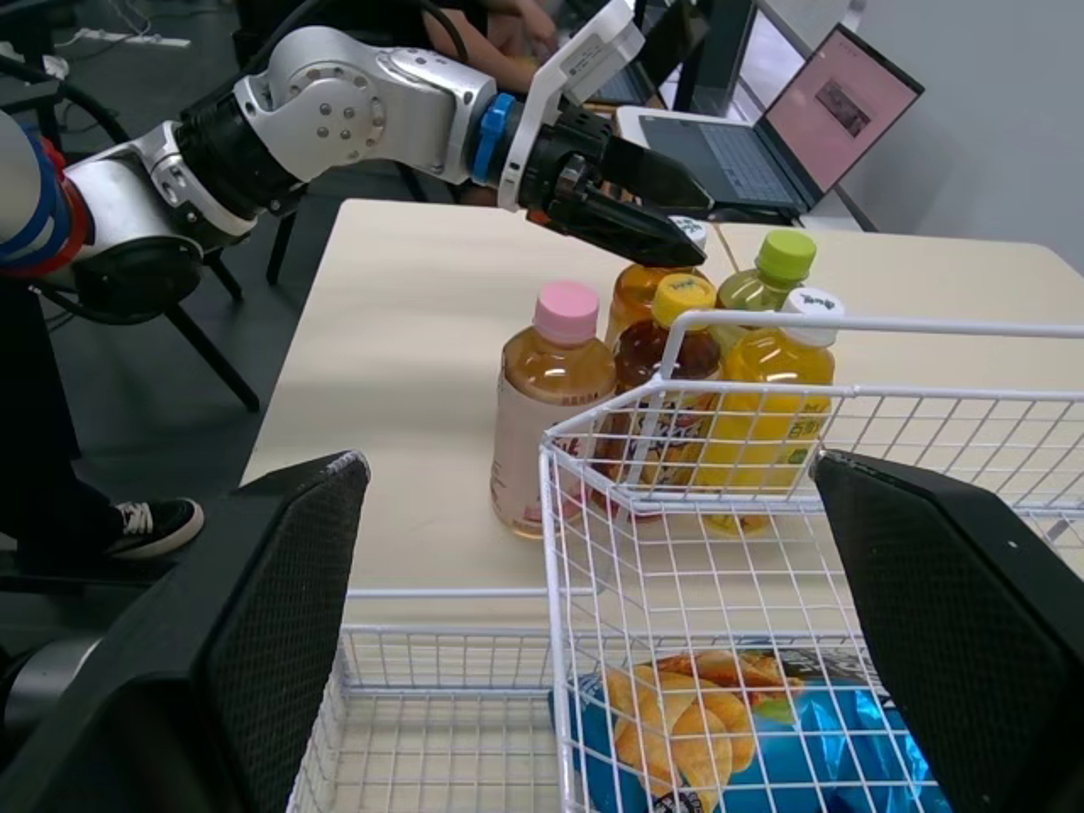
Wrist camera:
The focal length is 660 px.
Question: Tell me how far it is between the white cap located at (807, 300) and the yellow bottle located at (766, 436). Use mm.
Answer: About 74 millimetres apart.

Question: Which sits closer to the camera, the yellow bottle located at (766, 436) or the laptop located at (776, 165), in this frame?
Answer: Looks like the yellow bottle.

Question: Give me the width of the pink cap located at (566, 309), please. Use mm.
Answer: About 30 millimetres across.

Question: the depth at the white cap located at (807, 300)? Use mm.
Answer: It's roughly 342 millimetres from the lens.

